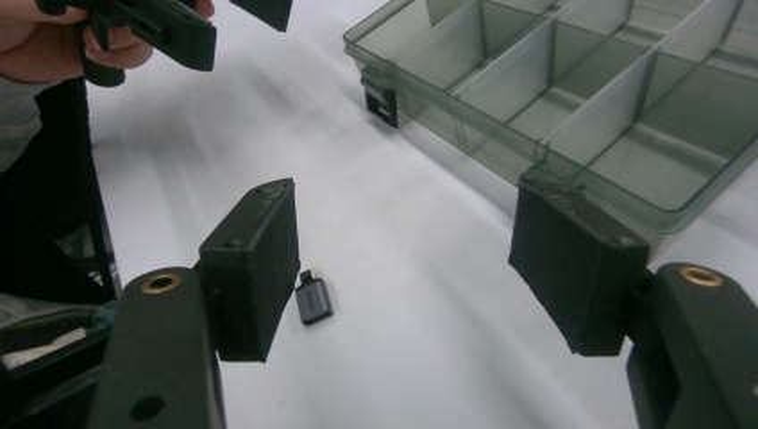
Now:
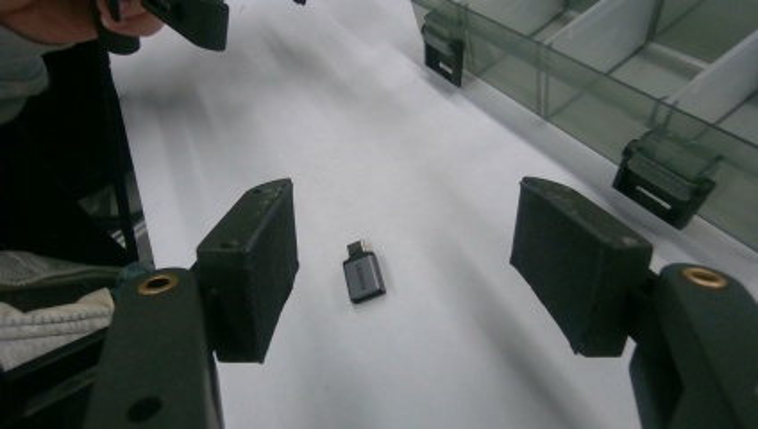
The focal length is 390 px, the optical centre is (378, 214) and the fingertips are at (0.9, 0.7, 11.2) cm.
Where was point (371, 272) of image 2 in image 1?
[319, 296]
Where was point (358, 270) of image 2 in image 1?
[308, 295]
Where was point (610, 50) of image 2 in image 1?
[515, 96]
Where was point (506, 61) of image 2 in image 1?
[430, 108]
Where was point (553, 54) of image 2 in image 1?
[460, 104]
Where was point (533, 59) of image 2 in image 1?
[448, 108]
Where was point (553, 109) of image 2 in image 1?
[473, 146]
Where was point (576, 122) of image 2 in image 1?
[492, 156]
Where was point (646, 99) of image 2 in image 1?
[526, 140]
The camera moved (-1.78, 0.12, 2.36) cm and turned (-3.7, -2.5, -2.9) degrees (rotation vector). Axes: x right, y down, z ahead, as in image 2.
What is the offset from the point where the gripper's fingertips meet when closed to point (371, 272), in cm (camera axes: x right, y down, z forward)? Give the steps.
In image 1: (319, 296)
Lens distortion: small
Corrected for the turn = (319, 296) rotated by (3.7, 2.5, 2.9) degrees = (333, 267)
Disparity in x = 333 - 371 = -38 px
Pixels from centre = 333 - 378 = -45 px
Depth = (focal length × move right - pixels from centre × move ahead) / disparity = (390 × (-1.78) - (-45) × 2.36) / (-38) = (-694.2 - (-106.2)) / (-38) = -588 / (-38) = 15.5 cm
Right of the camera = (x - centre x) × depth / focal length = (371 - 378) × 15.5 / 390 = -0.3 cm
Down from the camera = (y - centre y) × depth / focal length = (272 - 214) × 15.5 / 390 = 2.3 cm
Offset = (right, down, depth) - fingertips = (-0.3, 2.3, 15.5) - (0.9, 0.7, 11.2) = (-1.2, 1.6, 4.3) cm
Between the fingers? no
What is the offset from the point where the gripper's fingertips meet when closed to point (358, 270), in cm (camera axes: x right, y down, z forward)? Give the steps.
In image 1: (308, 295)
Lens distortion: small
Corrected for the turn = (308, 295) rotated by (3.7, 2.5, 2.9) degrees = (323, 265)
Disparity in x = 323 - 358 = -35 px
Pixels from centre = 323 - 378 = -55 px
Depth = (focal length × move right - pixels from centre × move ahead) / disparity = (390 × (-1.78) - (-55) × 2.36) / (-35) = (-694.2 - (-129.8)) / (-35) = -564.4 / (-35) = 16.1 cm
Right of the camera = (x - centre x) × depth / focal length = (358 - 378) × 16.1 / 390 = -0.8 cm
Down from the camera = (y - centre y) × depth / focal length = (270 - 214) × 16.1 / 390 = 2.3 cm
Offset = (right, down, depth) - fingertips = (-0.8, 2.3, 16.1) - (0.9, 0.7, 11.2) = (-1.7, 1.6, 4.9) cm
Between the fingers? no
